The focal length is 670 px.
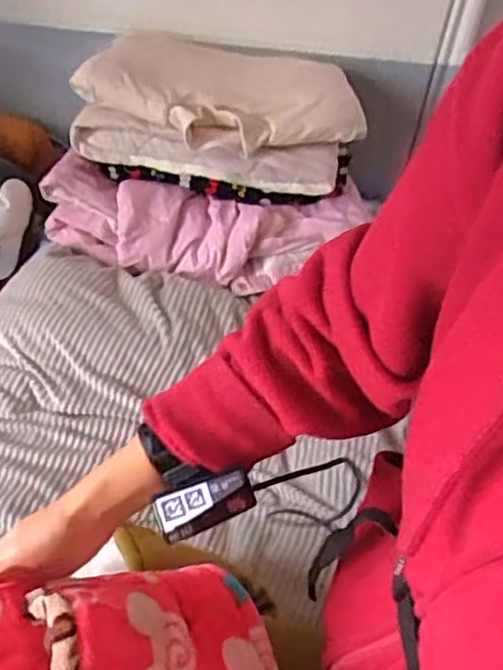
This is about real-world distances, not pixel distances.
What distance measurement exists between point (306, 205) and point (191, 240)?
0.200 meters

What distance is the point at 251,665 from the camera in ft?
1.688

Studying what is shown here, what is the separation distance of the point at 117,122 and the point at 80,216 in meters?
0.159

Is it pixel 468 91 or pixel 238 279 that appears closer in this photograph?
pixel 468 91

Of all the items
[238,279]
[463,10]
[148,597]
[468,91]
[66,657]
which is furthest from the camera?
[463,10]

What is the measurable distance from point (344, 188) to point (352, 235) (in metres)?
0.718

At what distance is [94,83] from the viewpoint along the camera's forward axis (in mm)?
987

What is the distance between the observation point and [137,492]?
0.473 m

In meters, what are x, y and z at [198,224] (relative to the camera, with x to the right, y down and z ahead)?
(-0.086, -0.171, 1.070)

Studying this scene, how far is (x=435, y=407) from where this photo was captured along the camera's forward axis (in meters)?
0.331

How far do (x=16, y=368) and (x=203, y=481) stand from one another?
557 millimetres

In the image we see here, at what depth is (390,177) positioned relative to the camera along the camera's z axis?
1279 mm

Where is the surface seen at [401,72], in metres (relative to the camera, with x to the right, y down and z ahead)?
(0.235, -0.422, 1.178)

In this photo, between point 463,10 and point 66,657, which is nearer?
point 66,657

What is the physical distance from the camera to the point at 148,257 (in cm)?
105.0

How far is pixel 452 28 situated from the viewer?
3.957 feet

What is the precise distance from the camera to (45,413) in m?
0.912

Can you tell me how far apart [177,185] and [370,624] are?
0.785 m

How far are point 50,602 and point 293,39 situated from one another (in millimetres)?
973

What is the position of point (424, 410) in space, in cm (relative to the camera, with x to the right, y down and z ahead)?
(8.4, 3.8, 34.5)

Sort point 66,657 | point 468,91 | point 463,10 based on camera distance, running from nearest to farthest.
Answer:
point 468,91 → point 66,657 → point 463,10

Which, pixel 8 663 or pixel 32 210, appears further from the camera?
pixel 32 210

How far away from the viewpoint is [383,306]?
0.375 m
